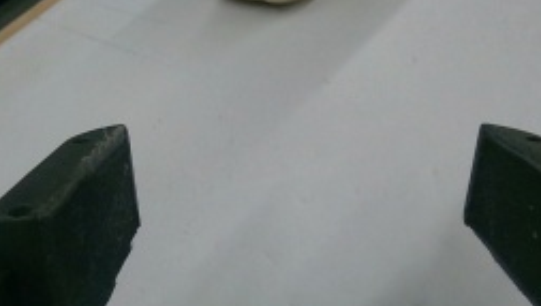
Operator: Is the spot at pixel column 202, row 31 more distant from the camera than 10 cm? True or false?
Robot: True
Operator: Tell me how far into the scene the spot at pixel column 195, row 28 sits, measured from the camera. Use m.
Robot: The spot at pixel column 195, row 28 sits about 0.28 m away.
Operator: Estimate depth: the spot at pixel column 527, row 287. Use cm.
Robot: The depth is 9 cm.
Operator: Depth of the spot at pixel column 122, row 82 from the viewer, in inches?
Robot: 11 in or so.
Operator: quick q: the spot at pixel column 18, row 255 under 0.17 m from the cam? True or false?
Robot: True
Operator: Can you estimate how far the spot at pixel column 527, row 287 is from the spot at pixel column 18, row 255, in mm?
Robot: It comes to 90 mm.
